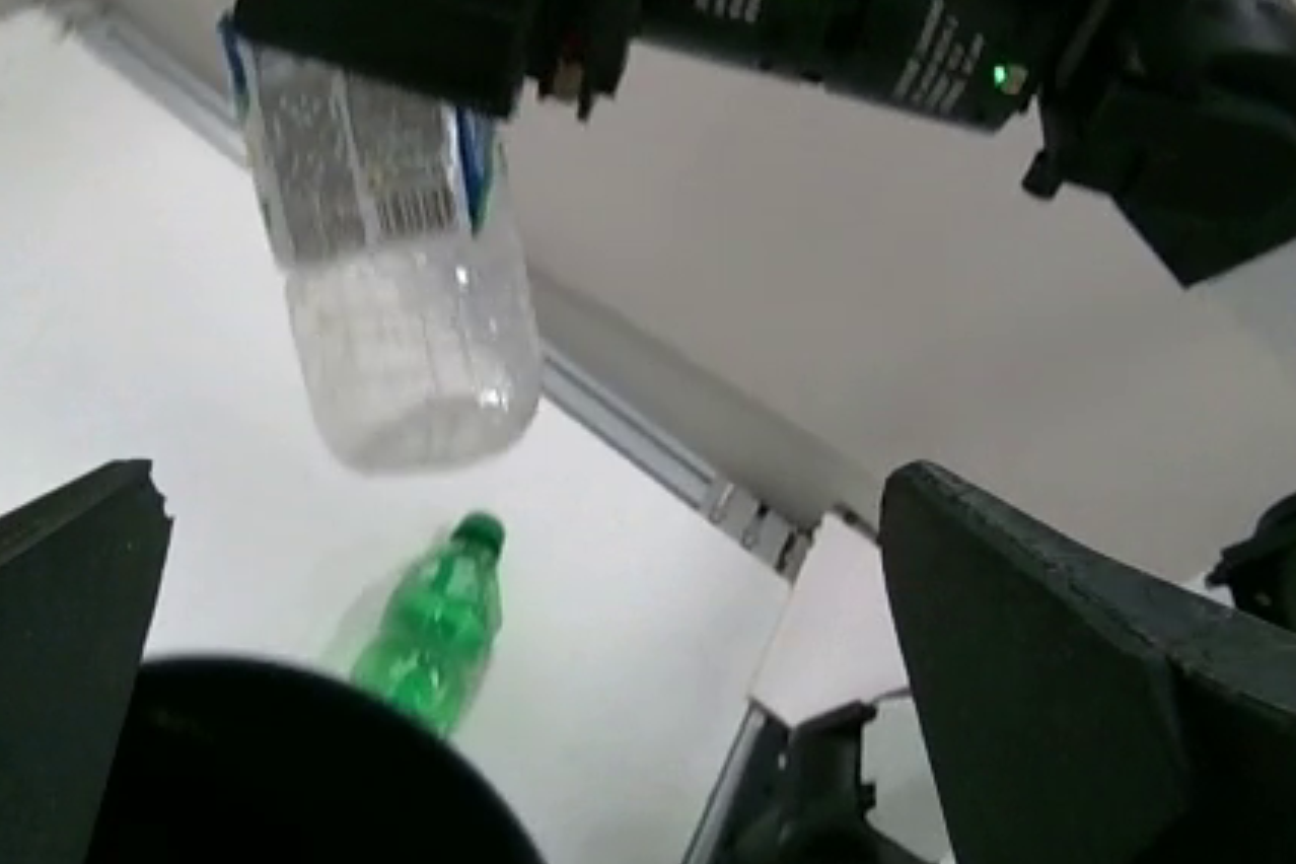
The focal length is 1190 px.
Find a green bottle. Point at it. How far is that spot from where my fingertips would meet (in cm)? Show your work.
Where the fingertips would meet: at (518, 484), depth: about 14.9 cm
Green bottle: at (424, 658), depth: about 62.8 cm
Forward = object depth - fingertip depth = 62.8 - 14.9 = 47.9 cm
Right of the fingertips: about -6.9 cm
Down from the fingertips: about 14.4 cm
Straight-line distance = sqrt(forward^2 + right^2 + down^2) = sqrt(47.9^2 + (-6.9)^2 + 14.4^2) = 50.5 cm
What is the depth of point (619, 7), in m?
0.294
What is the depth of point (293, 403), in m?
0.748
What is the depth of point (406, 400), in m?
0.334
